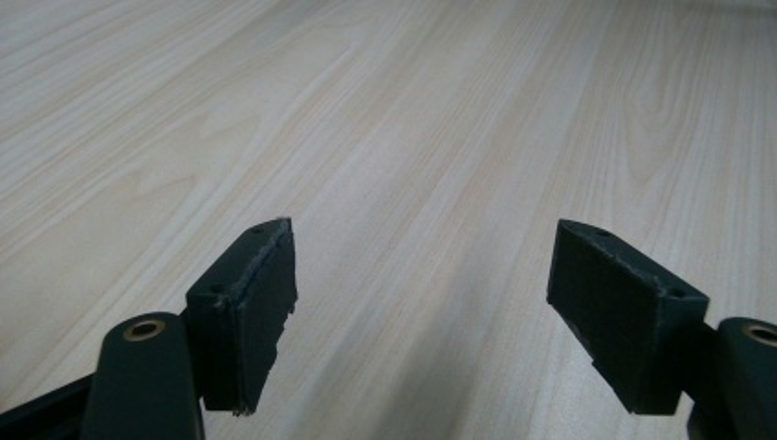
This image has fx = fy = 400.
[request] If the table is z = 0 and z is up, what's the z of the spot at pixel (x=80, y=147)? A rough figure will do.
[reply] 0 mm
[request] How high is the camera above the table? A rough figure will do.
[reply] 134 mm
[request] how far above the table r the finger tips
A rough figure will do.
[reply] 35 mm
